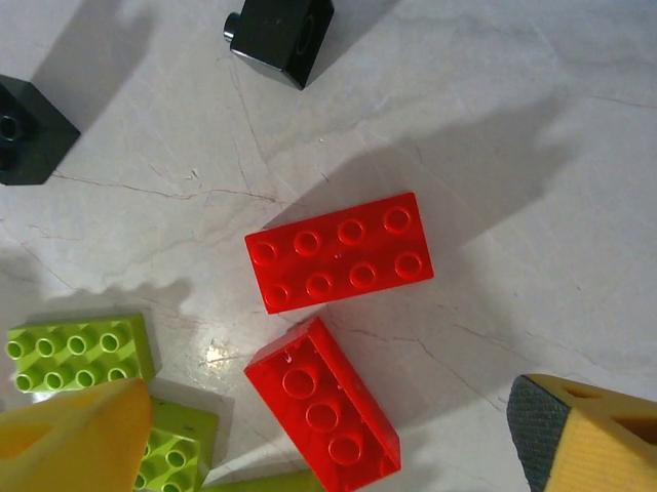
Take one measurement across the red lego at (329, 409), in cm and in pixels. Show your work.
Physical span ≈ 3.5 cm
Edge pixels: (290, 436), (364, 386)
Span in pixels = √((364 − 290)² + (436 − 386)²) = 89 px
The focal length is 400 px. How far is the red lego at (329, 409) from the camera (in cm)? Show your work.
Distance = focal length × physical span / span in pixels = 400 × 3.5 / 89 = 15.7 cm
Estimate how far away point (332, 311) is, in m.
0.169
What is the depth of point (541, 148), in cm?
14.7
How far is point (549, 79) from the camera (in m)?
0.142
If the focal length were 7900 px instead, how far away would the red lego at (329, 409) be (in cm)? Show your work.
Distance = focal length × physical span / span in pixels = 7900 × 3.5 / 89 = 310.7 cm
